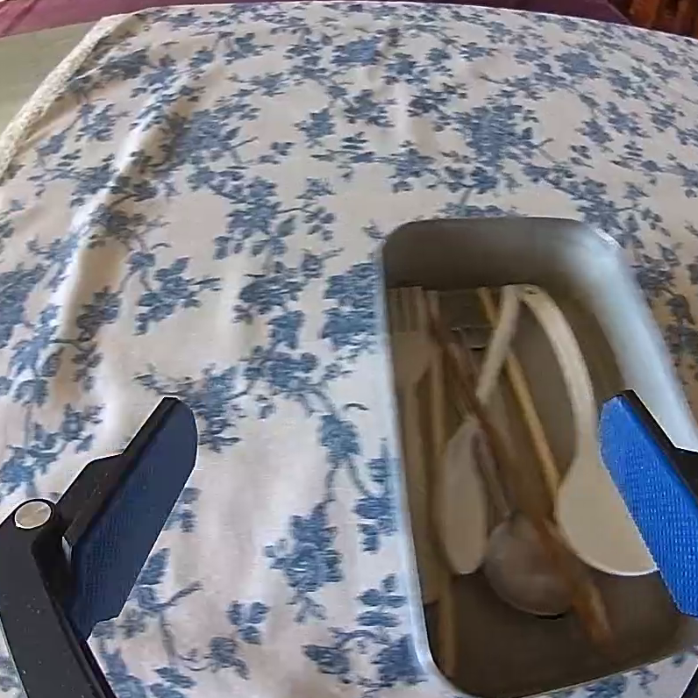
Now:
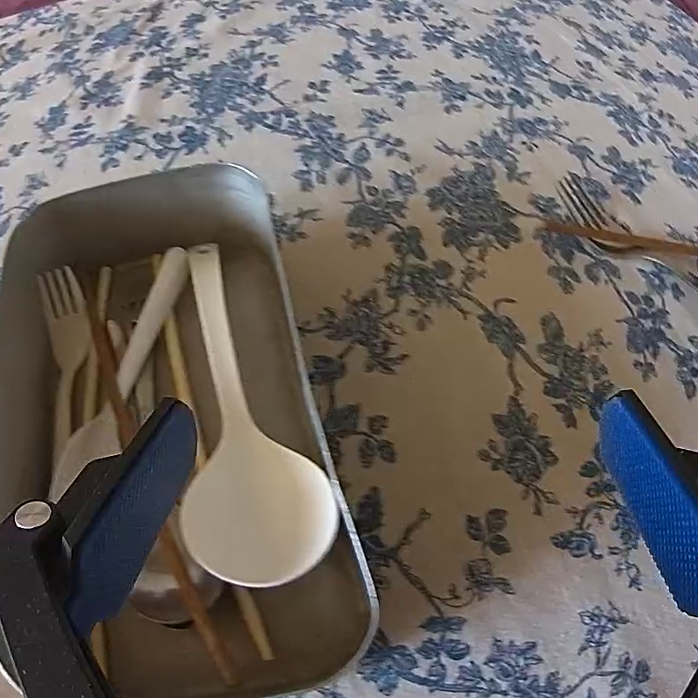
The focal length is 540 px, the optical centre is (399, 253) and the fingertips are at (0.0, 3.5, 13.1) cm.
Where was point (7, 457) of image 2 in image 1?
[405, 468]
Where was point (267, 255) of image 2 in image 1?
[595, 306]
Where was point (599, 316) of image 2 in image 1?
out of view
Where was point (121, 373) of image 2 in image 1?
[480, 393]
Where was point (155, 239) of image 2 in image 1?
[492, 274]
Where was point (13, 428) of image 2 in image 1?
[401, 439]
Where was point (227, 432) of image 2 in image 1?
[583, 451]
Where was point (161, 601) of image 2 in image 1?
[539, 595]
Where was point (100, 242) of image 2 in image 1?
[444, 268]
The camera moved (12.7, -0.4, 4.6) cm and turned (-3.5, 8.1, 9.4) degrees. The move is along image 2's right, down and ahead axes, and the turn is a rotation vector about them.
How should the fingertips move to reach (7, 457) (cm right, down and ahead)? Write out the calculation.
In image 1: (405, 468)
Lens distortion: too large to triangulate
Depth ≈ 14.5 cm
Right of the camera ≈ -14.0 cm
Down from the camera ≈ 7.3 cm
Offset = (right, down, depth) - fingertips = (-14.0, 7.3, 14.5) - (0.0, 3.5, 13.1) = (-14.0, 3.8, 1.4) cm
Between the fingers? no
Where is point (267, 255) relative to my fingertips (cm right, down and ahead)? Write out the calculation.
In image 1: (595, 306)
Lens distortion: small
With the camera's turn undone = (595, 306) rotated by (3.5, -8.1, -9.4) degrees = (515, 246)
Parallax in x = 515 - 267 = 248 px
Pixels from centre = 515 - 399 = 116 px
Depth = (focal length · move right - pixels from centre · move ahead) / parallax = (540 · 12.7 - 116 · 4.6) / 248 = (6858 - 533.6) / 248 = 6324.4 / 248 = 25.5 cm
Right of the camera ≈ -6.4 cm
Down from the camera ≈ 0.1 cm
Offset = (right, down, depth) - fingertips = (-6.4, 0.1, 25.5) - (0.0, 3.5, 13.1) = (-6.4, -3.4, 12.4) cm
Between the fingers? no
